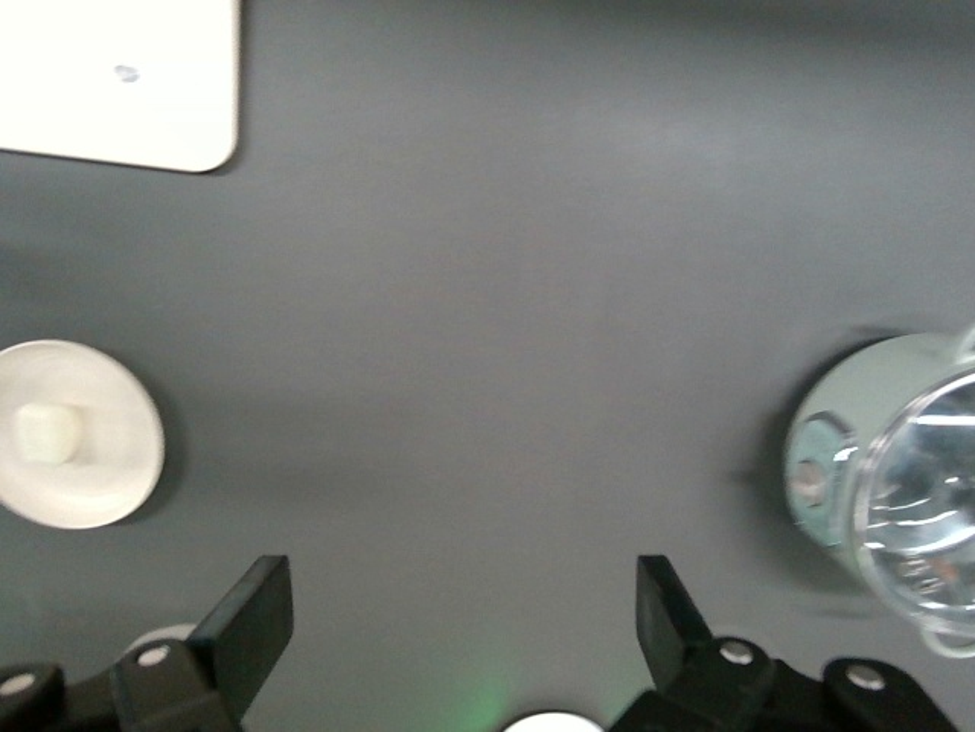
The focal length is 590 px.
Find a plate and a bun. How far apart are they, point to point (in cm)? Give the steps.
Plate: pixel (121, 478), depth ≈ 61.1 cm
Bun: pixel (46, 432), depth ≈ 56.1 cm
Offset in the image plane ≈ 6.7 cm
Depth offset = 61.1 − 56.1 = 5.0 cm
Total distance = √(offset in the image plane² + depth offset²) = √(6.7² + 5.0²) = 8.4 cm
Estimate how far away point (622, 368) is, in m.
0.59
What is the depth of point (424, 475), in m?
0.62
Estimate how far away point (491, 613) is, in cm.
65.3
